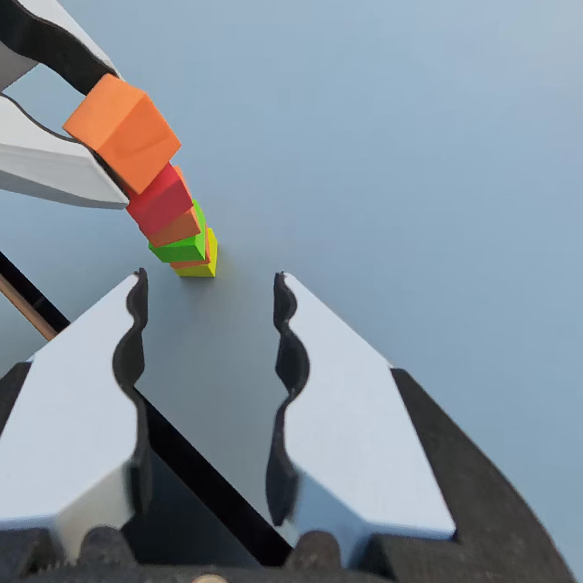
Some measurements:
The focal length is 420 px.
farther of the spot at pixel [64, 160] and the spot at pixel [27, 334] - The spot at pixel [27, 334].
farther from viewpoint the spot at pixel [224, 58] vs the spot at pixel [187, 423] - The spot at pixel [224, 58].
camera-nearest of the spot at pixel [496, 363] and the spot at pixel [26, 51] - The spot at pixel [26, 51].
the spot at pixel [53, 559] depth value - 0.056 m.
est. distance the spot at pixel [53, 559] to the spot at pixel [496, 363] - 0.265 m.
